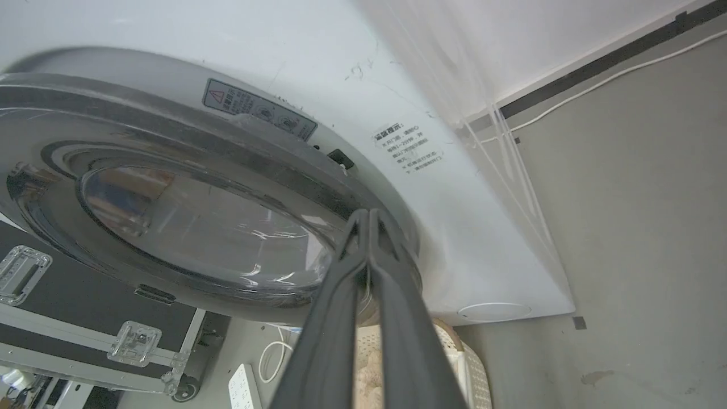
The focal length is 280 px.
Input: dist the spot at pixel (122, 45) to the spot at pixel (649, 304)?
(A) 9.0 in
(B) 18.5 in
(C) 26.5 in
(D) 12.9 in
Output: C
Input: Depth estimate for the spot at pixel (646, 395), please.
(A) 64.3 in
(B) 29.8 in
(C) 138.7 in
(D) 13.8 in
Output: D
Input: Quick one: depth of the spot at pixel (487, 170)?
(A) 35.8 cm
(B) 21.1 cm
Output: B
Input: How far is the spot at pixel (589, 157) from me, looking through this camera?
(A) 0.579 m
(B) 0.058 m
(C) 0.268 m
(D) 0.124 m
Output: A
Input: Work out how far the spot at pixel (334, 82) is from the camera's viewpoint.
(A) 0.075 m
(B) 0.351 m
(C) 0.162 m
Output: C
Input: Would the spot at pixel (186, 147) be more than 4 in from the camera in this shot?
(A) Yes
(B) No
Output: A
